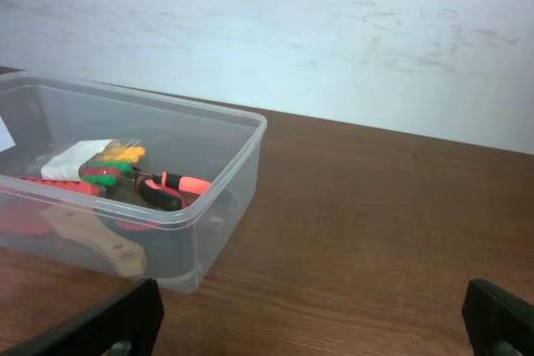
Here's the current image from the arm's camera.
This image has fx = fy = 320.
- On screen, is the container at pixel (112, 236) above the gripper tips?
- Yes.
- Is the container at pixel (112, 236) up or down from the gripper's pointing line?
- Shift down.
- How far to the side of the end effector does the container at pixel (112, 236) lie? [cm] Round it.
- Roughly 15 cm left.
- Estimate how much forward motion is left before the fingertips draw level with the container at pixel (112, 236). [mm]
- Roughly 125 mm ahead of the tips.
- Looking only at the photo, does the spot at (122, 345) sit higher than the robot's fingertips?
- No.
